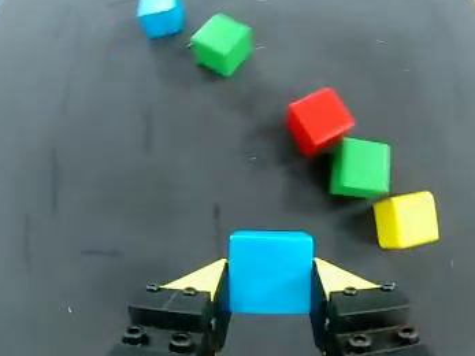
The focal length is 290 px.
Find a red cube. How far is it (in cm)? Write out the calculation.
Pixel: (319, 118)
Edge pixels: (304, 96), (332, 143)
Span in pixels = √((332 - 304)² + (143 - 96)²) = 55 px
True span ≈ 3.4 cm
Distance from the camera = focal length · true span / span in pixels = 290 · 3.4 / 55 = 17.9 cm
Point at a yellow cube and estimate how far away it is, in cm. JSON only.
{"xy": [405, 218], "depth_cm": 15.9}
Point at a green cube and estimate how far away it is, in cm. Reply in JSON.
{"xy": [362, 169], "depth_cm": 16.6}
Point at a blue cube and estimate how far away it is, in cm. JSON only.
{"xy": [273, 269], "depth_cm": 9.7}
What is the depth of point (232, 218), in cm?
18.4
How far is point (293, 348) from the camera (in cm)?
16.0
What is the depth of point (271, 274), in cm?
9.7
